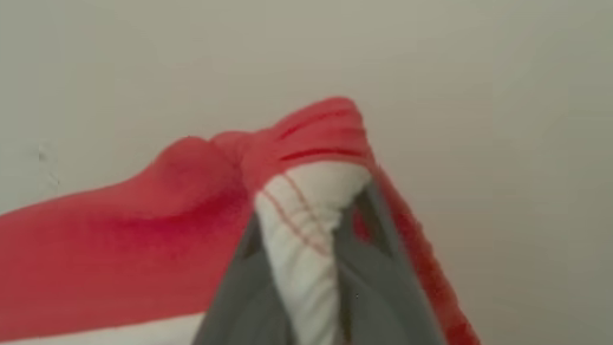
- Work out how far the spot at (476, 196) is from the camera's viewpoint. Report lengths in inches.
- The depth is 12.8 in.
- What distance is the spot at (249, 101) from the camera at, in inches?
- It's about 12.3 in away.
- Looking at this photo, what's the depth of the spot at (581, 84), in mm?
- About 266 mm from the camera.
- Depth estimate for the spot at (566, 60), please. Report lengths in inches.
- 10.6 in or so.
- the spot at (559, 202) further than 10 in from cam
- yes
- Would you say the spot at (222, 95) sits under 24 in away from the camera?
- yes
